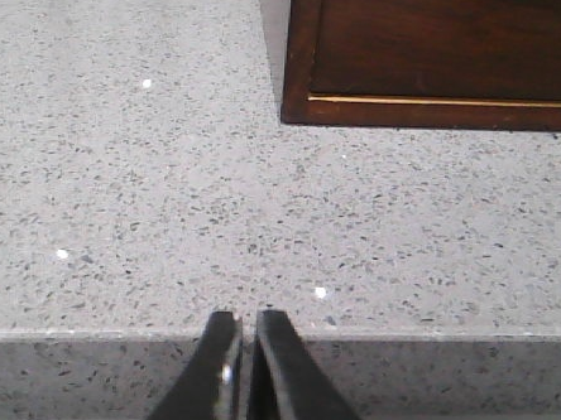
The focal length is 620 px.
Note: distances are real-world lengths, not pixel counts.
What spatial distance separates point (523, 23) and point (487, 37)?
0.01 metres

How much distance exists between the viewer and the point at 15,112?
28.0cm

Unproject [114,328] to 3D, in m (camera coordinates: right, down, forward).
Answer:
(-0.050, 0.036, 0.187)

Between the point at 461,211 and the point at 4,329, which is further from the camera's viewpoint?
the point at 461,211

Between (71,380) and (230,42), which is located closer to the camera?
(71,380)

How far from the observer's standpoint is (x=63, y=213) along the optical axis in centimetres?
22.6

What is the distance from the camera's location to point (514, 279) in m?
0.22

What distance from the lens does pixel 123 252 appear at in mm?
213

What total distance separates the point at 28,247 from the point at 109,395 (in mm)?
57

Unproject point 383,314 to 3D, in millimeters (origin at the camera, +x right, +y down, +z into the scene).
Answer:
(32, 33, 200)

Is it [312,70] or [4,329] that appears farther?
[312,70]

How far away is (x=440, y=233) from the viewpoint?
0.764 ft

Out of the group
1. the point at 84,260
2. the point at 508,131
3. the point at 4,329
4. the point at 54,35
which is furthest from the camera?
the point at 54,35

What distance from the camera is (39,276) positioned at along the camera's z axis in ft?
0.66

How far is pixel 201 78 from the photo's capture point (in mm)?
321

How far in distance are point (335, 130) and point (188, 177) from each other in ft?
0.25

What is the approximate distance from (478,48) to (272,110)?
96mm

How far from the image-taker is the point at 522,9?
0.849ft

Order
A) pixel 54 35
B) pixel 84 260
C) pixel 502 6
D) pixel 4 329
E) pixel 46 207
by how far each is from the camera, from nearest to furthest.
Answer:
pixel 4 329
pixel 84 260
pixel 46 207
pixel 502 6
pixel 54 35

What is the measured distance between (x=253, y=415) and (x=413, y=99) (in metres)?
0.20

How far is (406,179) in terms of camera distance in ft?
0.85

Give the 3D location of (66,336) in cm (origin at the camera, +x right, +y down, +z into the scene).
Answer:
(-6.4, 3.7, 18.5)
